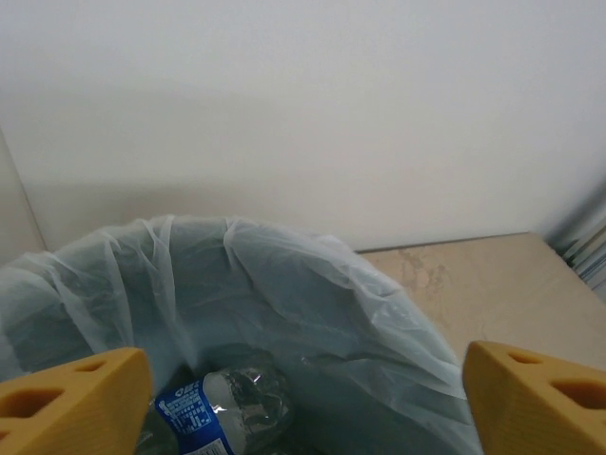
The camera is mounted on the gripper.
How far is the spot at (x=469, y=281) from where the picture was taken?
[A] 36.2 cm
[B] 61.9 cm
[B]
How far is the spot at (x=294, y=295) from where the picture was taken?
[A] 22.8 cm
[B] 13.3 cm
[A]
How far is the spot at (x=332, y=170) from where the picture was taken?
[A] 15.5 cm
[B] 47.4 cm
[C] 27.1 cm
[B]
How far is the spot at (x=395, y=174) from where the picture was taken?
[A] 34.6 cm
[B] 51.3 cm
[B]
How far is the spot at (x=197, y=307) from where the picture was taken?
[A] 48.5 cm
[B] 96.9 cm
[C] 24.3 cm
[C]
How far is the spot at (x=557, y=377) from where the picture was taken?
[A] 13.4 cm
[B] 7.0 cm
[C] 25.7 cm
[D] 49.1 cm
[B]
